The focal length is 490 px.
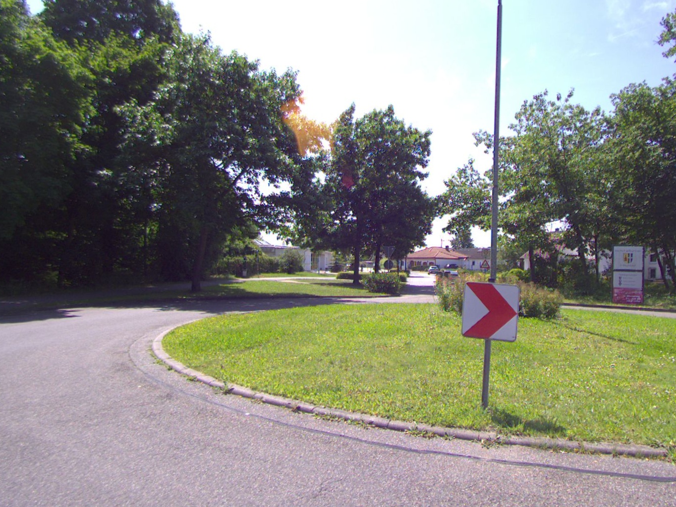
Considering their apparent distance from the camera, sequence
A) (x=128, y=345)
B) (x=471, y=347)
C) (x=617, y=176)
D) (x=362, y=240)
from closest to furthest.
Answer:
1. (x=471, y=347)
2. (x=128, y=345)
3. (x=617, y=176)
4. (x=362, y=240)

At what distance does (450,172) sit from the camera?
33.3 metres

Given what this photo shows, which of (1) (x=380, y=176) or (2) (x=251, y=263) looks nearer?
(1) (x=380, y=176)

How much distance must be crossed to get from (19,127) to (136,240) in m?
19.0

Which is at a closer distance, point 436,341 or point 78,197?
point 436,341

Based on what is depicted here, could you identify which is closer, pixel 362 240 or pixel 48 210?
pixel 48 210

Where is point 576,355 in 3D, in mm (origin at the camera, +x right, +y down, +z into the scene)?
(3352, 1369, 6666)

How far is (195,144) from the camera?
17578mm

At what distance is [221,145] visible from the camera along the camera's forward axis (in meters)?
17.4

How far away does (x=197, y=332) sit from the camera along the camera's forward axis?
29.0ft

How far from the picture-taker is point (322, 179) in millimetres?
36746

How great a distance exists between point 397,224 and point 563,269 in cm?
1081

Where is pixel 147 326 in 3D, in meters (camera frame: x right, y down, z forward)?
(-3.88, 1.44, 10.18)

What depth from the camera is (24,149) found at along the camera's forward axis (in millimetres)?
15601

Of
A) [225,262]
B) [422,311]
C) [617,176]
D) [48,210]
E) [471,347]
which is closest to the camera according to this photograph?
[471,347]

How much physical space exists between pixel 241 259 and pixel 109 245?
21.9 m

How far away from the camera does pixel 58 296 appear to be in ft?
56.5

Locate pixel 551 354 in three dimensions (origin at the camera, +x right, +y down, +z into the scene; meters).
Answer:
(3.02, 1.37, 6.73)

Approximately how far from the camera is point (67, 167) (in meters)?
20.9

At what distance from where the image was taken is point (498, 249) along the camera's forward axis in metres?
59.9

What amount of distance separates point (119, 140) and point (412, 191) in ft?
63.6

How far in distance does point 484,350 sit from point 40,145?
48.6 feet

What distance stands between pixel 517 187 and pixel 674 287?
11.8 m
